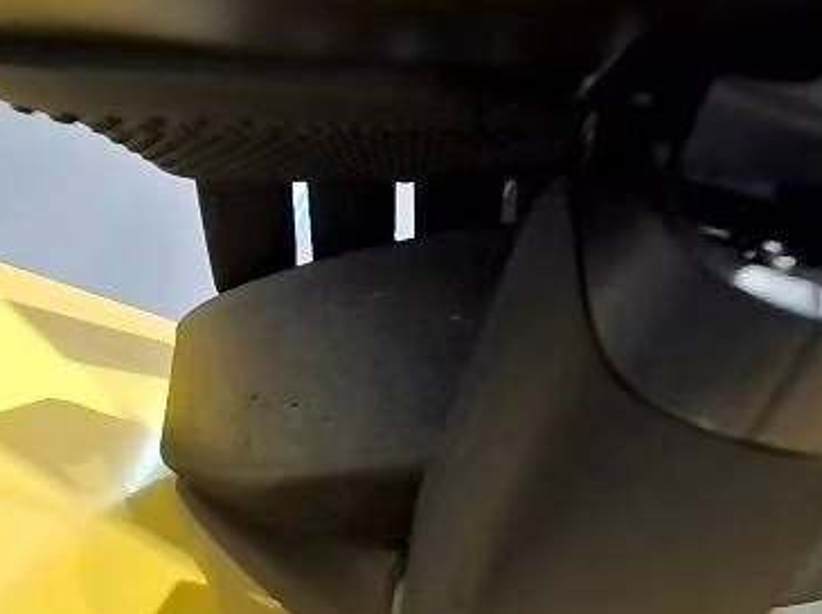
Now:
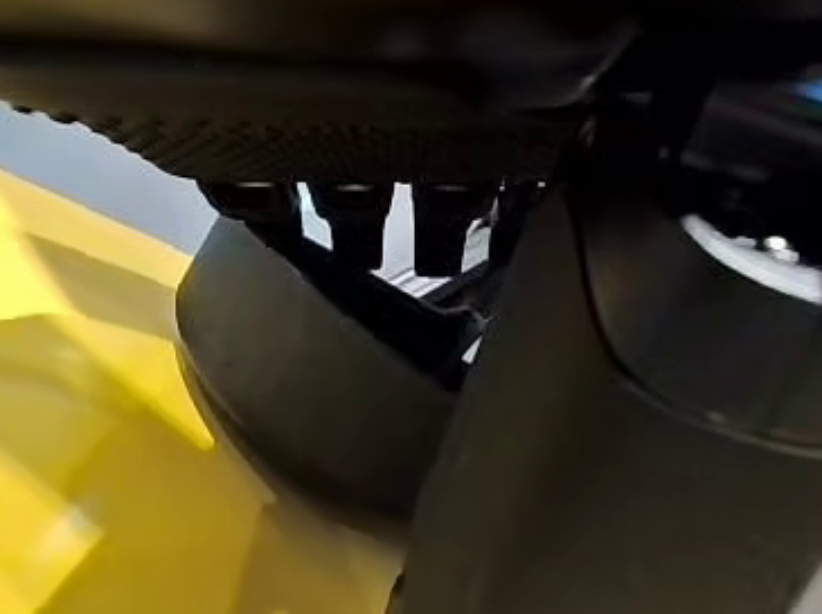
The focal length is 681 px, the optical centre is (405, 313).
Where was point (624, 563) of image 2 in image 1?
on the gripper
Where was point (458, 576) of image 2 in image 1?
on the gripper
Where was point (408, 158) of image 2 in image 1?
on the gripper
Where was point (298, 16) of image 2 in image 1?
on the gripper
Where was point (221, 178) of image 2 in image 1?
on the gripper
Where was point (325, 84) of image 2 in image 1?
on the gripper
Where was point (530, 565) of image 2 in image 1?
on the gripper
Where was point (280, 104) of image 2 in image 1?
on the gripper
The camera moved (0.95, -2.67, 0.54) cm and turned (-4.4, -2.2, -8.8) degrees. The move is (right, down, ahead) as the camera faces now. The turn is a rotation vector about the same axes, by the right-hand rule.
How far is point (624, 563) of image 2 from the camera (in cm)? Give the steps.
In image 1: it moves with the camera, so can't triangulate
Depth ≈ 6.5 cm
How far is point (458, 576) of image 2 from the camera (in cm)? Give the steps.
In image 1: it moves with the camera, so can't triangulate
Depth ≈ 7.7 cm
